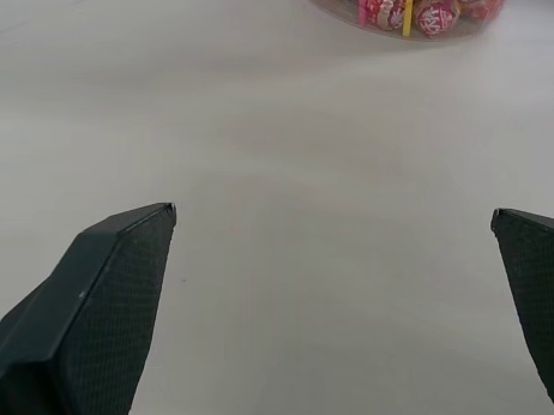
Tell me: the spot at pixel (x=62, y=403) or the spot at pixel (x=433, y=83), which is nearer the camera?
spot at pixel (x=62, y=403)

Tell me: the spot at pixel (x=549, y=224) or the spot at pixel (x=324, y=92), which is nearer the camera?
spot at pixel (x=549, y=224)

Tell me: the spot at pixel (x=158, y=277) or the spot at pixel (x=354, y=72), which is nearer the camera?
spot at pixel (x=158, y=277)

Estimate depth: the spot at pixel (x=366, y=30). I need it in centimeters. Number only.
22

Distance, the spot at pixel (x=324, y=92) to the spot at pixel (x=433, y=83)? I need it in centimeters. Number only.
5

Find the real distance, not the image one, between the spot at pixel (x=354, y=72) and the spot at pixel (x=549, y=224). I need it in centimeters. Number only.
14

